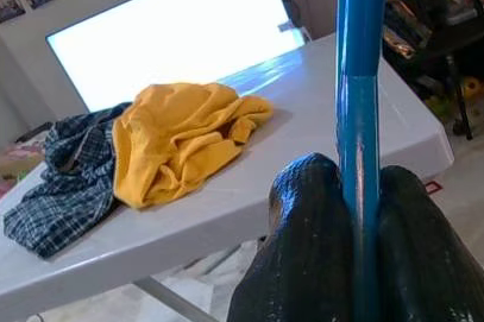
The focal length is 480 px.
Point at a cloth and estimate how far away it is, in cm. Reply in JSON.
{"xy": [181, 131], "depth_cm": 63.3}
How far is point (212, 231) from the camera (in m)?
0.515
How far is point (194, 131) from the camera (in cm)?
62.4
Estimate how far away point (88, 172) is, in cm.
69.3
